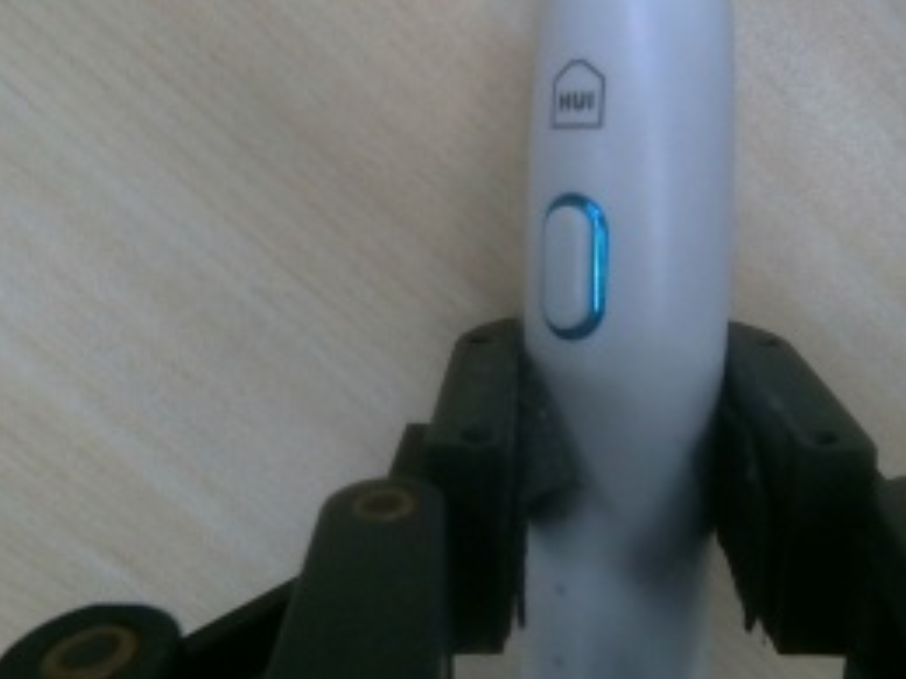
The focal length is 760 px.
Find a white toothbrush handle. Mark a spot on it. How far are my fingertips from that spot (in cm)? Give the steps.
Where the fingertips would meet: pixel (604, 373), depth ≈ 11.2 cm
White toothbrush handle: pixel (627, 260), depth ≈ 8.1 cm
Forward = object depth − fingertip depth = 8.1 − 11.2 = -3.1 cm
Right of the fingertips ≈ 0.0 cm
Down from the fingertips ≈ -1.4 cm
Straight-line distance = √(forward² + right² + down²) = √((-3.1)² + 0.0² + (-1.4)²) = 3.4 cm
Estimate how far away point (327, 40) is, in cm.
10.3
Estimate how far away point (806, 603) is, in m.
0.07
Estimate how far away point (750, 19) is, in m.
0.10
